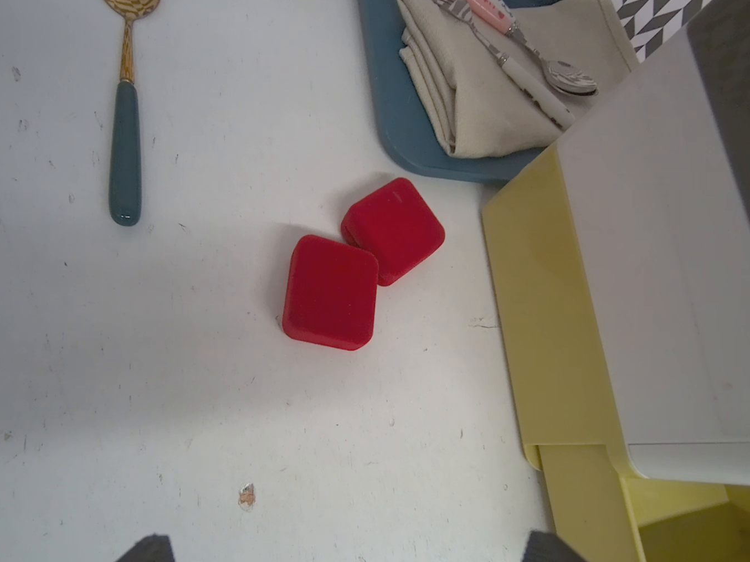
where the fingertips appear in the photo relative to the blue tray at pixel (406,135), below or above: Below.
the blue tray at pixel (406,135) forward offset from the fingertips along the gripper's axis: 27.3 cm.
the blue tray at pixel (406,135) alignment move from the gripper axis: 6.5 cm right, 8.4 cm up.
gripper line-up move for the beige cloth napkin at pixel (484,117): 13.0 cm right, 9.7 cm up.
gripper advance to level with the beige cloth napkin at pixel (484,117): 28.5 cm.
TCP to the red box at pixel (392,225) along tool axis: 20.3 cm.
